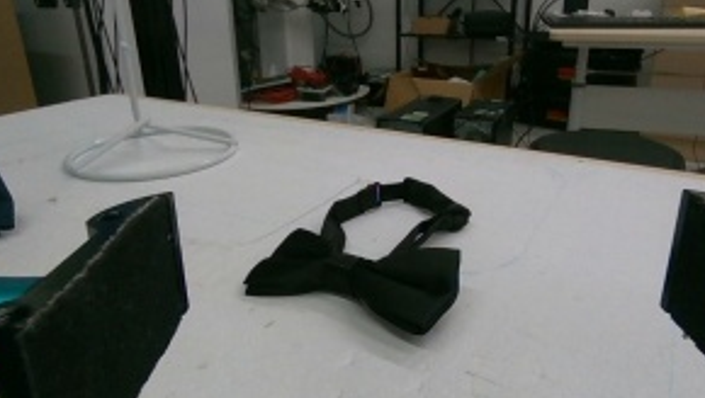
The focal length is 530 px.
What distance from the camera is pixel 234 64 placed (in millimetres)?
2515

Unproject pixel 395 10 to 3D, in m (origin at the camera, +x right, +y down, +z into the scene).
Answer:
(0.264, -1.172, 3.261)

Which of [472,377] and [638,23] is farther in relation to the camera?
[638,23]

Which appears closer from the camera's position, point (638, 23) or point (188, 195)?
point (188, 195)

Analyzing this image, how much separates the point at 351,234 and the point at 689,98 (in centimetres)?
172.4

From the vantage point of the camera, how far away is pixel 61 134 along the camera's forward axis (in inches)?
20.39

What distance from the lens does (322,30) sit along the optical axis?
3492 millimetres

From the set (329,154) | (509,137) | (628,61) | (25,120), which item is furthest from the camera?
(628,61)

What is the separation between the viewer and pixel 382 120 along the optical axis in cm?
171.2

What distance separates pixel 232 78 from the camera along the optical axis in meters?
2.514

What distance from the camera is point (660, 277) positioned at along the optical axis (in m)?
0.245

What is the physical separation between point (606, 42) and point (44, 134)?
121.8 cm

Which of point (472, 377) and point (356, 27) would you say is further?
point (356, 27)

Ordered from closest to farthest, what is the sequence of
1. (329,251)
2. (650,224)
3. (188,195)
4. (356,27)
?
(329,251), (650,224), (188,195), (356,27)

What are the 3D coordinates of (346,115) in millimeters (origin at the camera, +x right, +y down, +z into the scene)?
(-34, -474, 2984)

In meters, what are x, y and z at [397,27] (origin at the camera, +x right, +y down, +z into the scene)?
(0.280, -1.067, 3.267)

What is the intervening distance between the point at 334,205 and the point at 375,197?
0.093ft

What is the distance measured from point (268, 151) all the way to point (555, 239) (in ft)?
0.825

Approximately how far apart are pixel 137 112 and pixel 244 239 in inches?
8.34

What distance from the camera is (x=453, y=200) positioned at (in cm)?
34.0

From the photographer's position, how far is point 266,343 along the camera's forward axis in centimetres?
21.2

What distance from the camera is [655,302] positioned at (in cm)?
22.7

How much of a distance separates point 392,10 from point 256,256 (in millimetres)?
3318
